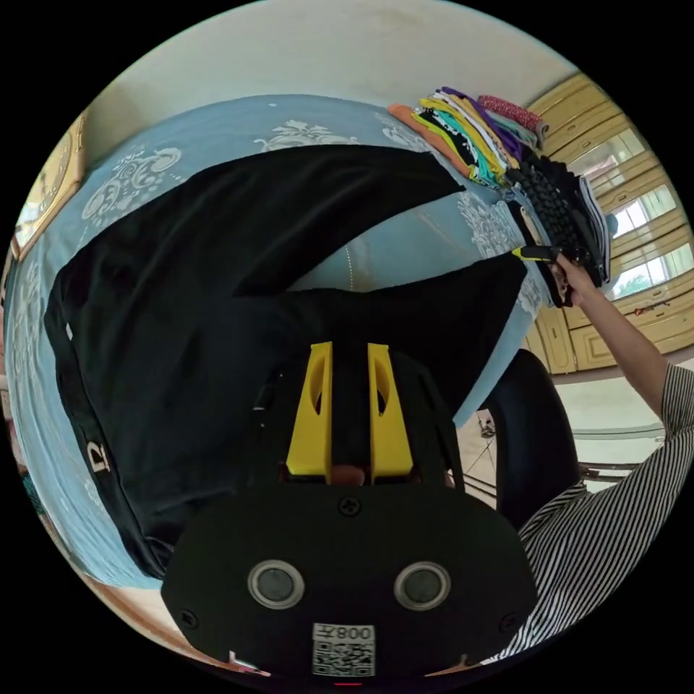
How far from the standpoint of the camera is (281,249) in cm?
20.4

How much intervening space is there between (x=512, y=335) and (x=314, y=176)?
0.449 meters

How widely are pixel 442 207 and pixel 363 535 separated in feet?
1.642

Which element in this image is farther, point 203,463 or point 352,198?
point 352,198

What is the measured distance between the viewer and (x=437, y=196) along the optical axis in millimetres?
337

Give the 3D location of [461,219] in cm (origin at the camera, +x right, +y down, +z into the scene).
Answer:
(25.1, -29.5, 35.4)

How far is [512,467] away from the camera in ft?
0.950

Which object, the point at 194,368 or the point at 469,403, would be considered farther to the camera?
the point at 469,403

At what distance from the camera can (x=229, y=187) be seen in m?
0.195

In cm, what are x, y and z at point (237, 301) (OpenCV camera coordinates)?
(-10.5, -4.9, 17.2)

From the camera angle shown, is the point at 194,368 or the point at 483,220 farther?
the point at 483,220

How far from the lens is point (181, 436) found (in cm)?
13.7

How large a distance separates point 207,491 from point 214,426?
2.45 inches

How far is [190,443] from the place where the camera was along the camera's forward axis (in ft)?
0.453

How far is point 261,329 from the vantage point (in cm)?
17.4

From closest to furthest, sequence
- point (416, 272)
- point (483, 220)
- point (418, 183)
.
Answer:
point (416, 272) → point (418, 183) → point (483, 220)

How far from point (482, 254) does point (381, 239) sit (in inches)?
10.32

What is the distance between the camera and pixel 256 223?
0.659ft

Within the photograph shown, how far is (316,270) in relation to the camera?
22.2cm

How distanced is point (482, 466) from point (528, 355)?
1.065 m

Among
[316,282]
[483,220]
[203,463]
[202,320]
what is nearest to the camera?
[203,463]

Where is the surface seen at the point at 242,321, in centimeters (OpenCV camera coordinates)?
(-9.7, -2.8, 17.0)

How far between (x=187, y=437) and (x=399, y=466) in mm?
183
